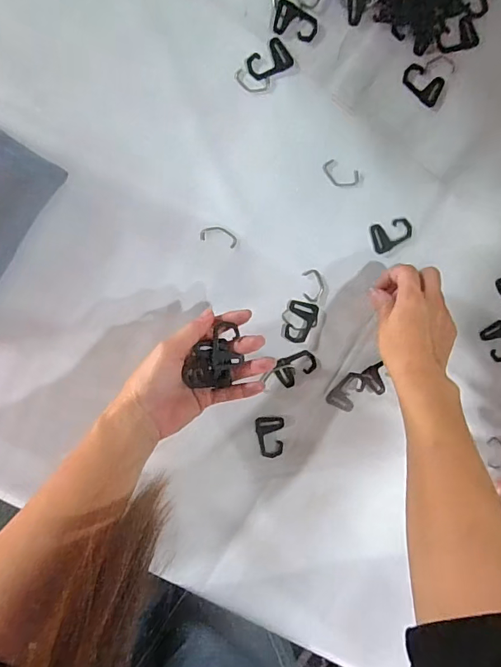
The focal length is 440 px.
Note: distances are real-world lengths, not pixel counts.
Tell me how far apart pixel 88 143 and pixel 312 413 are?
0.338m

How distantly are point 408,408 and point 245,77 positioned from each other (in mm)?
342

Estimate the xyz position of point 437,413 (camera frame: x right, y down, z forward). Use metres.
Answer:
(0.146, 0.062, 0.347)

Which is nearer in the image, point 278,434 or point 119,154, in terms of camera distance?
point 119,154

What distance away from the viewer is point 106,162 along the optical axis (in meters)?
0.409

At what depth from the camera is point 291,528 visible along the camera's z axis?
46.7 centimetres

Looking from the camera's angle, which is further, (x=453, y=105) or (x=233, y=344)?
(x=453, y=105)

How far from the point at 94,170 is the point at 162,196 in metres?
0.064

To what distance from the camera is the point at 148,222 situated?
427 mm

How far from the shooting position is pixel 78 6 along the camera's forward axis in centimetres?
40.2

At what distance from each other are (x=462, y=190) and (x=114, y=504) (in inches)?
17.40

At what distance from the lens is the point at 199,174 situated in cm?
42.7

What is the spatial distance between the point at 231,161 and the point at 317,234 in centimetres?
11.1

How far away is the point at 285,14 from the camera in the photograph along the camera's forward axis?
42.4cm

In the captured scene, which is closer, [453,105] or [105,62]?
[105,62]

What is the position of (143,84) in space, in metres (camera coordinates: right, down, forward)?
(-0.099, -0.233, 0.414)

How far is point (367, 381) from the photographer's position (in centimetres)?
46.3

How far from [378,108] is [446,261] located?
16.9cm

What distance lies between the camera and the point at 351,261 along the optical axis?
453 mm

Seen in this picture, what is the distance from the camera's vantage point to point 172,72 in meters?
0.416

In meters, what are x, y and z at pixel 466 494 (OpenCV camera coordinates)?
(0.149, 0.112, 0.308)
